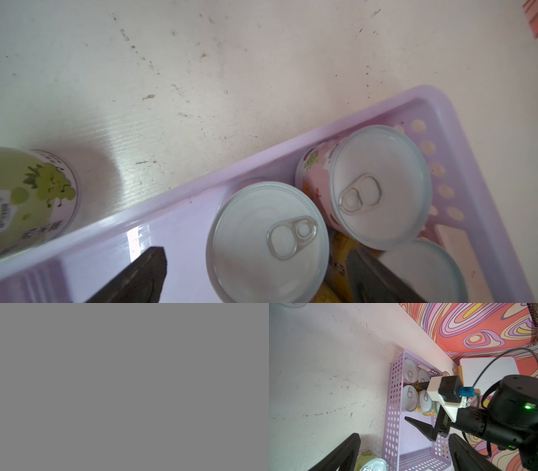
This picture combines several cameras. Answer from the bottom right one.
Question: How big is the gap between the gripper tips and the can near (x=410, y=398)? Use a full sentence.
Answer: The separation between the fingertips and the can near (x=410, y=398) measures 190 mm.

